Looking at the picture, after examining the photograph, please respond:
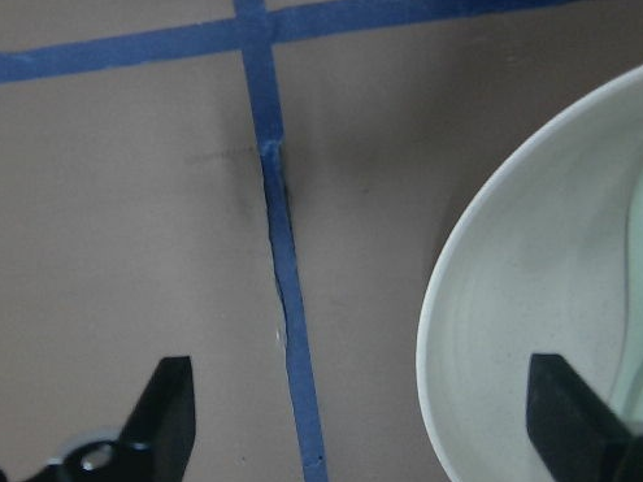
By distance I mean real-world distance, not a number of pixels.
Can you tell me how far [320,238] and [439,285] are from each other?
0.146 ft

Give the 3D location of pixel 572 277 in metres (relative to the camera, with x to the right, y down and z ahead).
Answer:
(0.087, 0.013, 0.212)

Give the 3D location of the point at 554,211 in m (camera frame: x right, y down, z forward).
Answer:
(0.078, -0.010, 0.204)

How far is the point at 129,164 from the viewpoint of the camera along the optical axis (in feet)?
0.689

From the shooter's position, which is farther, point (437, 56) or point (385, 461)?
point (385, 461)

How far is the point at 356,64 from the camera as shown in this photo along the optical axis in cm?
19.1

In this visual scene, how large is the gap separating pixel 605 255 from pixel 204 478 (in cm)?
18.3

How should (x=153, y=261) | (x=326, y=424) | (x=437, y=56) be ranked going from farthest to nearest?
(x=326, y=424) > (x=153, y=261) > (x=437, y=56)

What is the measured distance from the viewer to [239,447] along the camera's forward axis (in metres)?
0.252

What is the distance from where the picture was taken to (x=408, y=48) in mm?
188

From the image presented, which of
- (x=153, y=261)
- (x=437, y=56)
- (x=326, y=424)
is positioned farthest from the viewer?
(x=326, y=424)

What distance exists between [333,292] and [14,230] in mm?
119

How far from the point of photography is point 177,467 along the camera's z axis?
127mm

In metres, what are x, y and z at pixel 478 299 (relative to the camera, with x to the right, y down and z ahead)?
(0.056, 0.021, 0.218)

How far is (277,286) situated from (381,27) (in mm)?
97

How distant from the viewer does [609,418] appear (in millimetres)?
114

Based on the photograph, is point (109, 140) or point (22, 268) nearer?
point (109, 140)

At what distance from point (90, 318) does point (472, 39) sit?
0.171m

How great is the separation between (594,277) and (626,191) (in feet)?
0.104

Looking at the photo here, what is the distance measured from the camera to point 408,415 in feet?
0.784

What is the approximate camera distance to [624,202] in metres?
0.200

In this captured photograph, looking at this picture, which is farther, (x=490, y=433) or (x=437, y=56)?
(x=490, y=433)

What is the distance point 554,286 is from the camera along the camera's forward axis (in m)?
0.214
